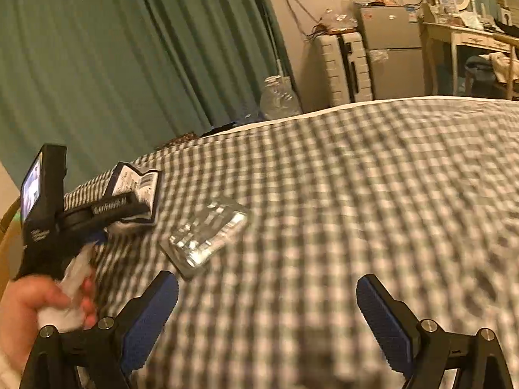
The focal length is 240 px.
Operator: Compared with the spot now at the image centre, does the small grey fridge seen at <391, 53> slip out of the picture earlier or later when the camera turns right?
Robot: Later
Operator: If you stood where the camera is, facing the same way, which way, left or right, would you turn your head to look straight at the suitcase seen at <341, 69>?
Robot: Right
